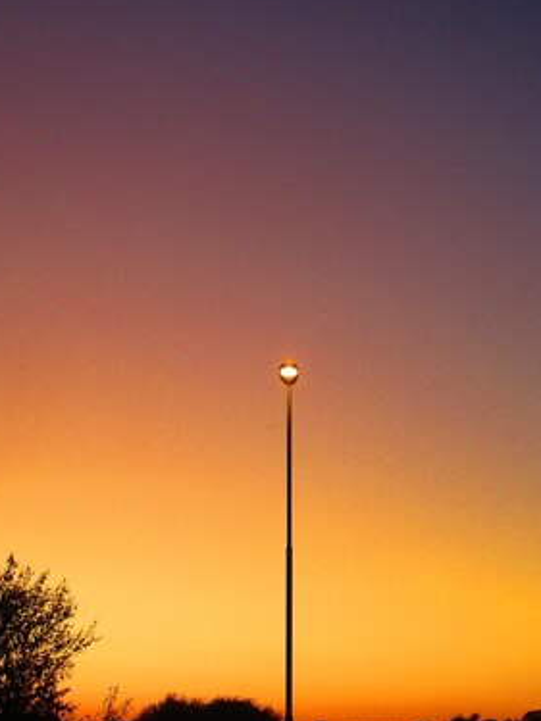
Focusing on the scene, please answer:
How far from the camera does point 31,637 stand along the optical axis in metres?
45.9

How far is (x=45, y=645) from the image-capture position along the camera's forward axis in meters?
45.8

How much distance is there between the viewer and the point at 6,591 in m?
46.3

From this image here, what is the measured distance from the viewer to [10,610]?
45.9 meters

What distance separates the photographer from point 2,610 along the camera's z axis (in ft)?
151

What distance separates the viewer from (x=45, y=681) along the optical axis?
45.1 metres

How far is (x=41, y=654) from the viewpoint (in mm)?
45588

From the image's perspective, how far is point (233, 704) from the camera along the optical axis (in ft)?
196
